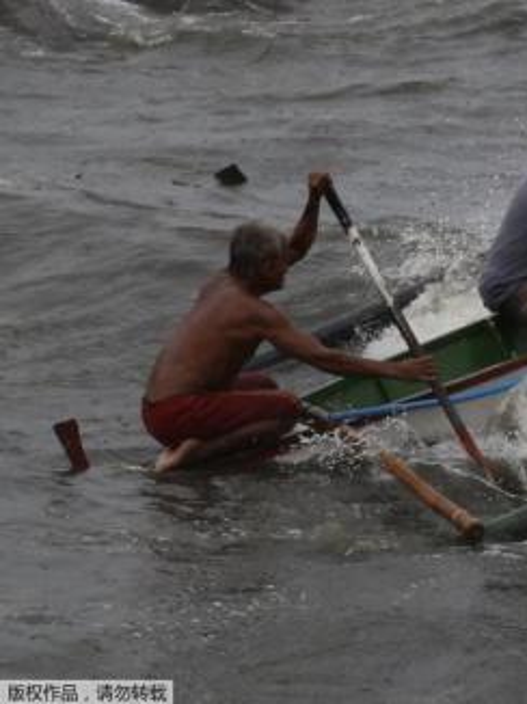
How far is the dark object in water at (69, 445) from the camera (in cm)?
1707.8
